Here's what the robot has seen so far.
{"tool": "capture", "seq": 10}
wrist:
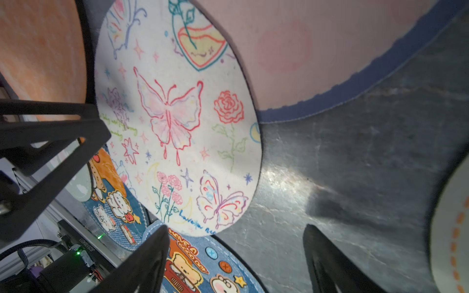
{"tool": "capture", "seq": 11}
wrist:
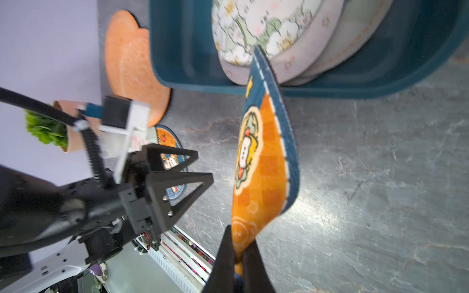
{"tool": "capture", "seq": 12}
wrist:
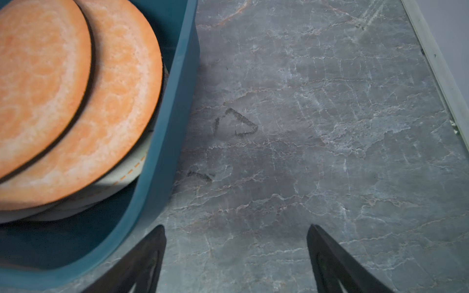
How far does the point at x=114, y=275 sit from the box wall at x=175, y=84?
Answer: It's about 10.1cm.
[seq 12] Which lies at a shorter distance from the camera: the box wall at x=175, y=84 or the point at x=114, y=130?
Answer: the box wall at x=175, y=84
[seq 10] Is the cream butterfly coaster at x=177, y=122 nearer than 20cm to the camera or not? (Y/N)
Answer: Y
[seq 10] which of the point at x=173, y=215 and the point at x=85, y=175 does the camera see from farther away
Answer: The point at x=85, y=175 is further away.
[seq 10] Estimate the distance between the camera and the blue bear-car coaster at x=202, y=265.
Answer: Maybe 17.2cm.
